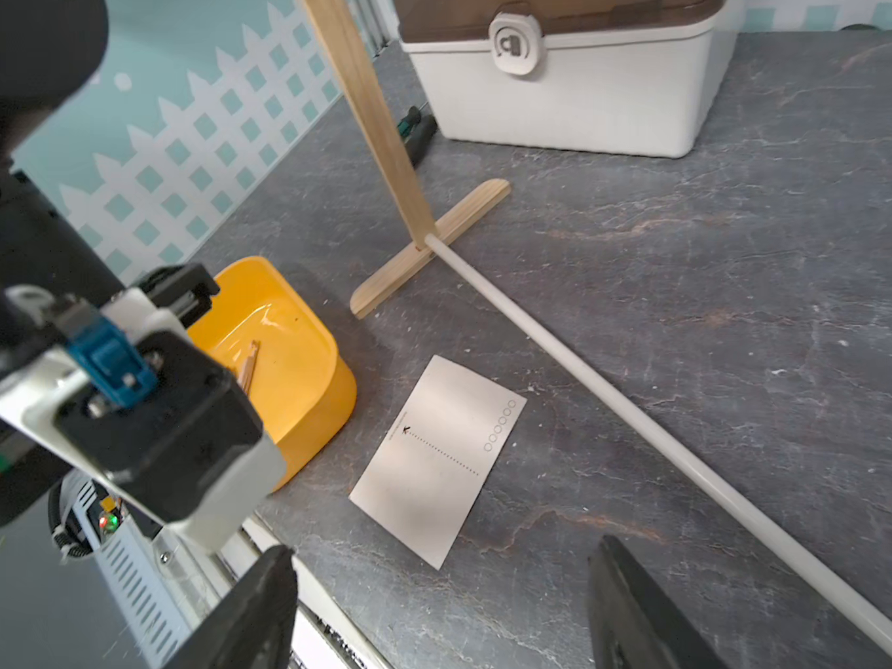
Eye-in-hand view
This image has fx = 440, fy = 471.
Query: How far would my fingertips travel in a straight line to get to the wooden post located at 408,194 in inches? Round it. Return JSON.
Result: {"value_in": 15}
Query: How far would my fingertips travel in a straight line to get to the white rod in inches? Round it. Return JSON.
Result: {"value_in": 11}
